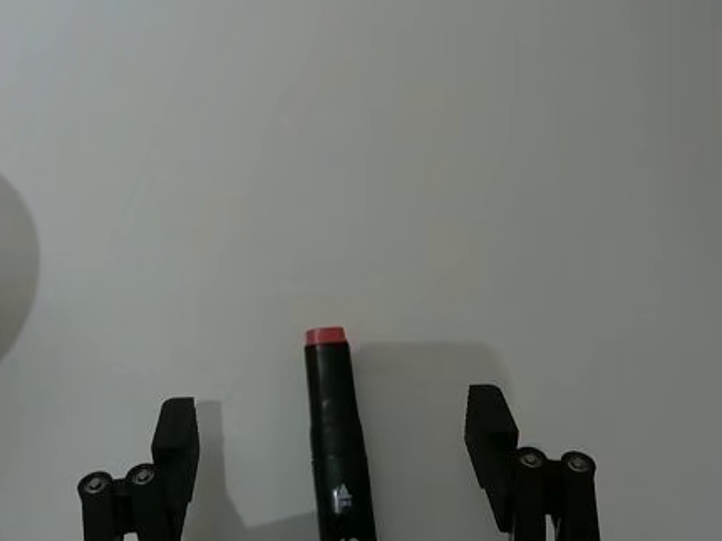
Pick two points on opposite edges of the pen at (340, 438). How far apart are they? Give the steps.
Actual size ≈ 1.5 cm
Edge pixels: (311, 443), (362, 436)
Size in the image = √((362 - 311)² + (443 - 436)²) = 51 px
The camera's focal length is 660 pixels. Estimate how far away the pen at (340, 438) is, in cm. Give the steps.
Depth = focal length · actual size / size in the image = 660 · 1.5 / 51 = 19.4 cm
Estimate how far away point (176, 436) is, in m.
0.151
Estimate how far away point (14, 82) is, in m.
0.243
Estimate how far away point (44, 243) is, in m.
0.221
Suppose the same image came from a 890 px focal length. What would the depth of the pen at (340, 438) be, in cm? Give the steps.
Depth = focal length · actual size / size in the image = 890 · 1.5 / 51 = 26.2 cm
